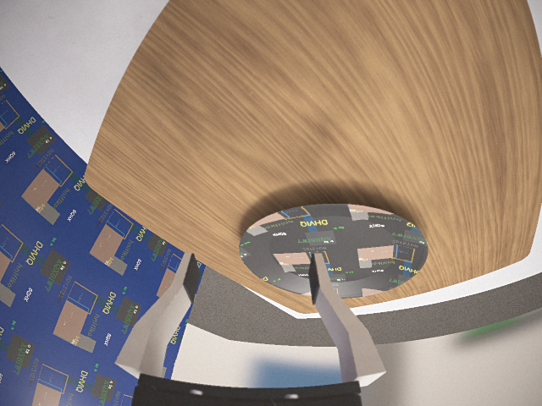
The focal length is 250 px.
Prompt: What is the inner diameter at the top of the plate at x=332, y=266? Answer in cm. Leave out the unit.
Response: 18

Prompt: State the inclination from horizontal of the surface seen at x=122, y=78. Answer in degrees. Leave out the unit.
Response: 5

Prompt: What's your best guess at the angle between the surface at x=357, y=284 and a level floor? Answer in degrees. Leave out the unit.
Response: 21

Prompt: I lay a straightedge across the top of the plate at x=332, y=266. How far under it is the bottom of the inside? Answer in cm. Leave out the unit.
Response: 1

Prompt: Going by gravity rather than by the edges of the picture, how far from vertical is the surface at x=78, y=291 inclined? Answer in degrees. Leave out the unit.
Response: 0

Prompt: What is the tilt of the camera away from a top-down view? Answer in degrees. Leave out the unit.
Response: 50

